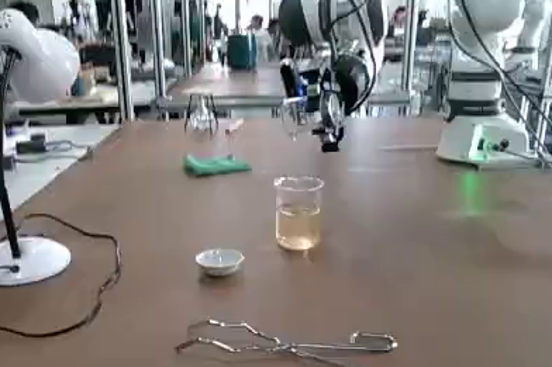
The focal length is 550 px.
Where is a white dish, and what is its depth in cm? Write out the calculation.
Position in the image: (217, 262)
Opposite edges: (196, 262), (241, 262)
Size in pixels = 241 − 196 = 45 px
Physical size ≈ 6.2 cm
Distance = focal length × physical size ÷ size in pixels = 550 × 6.2 ÷ 45 = 75.8 cm
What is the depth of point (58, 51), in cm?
77.8
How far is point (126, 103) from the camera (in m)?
2.100
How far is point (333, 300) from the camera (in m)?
0.686
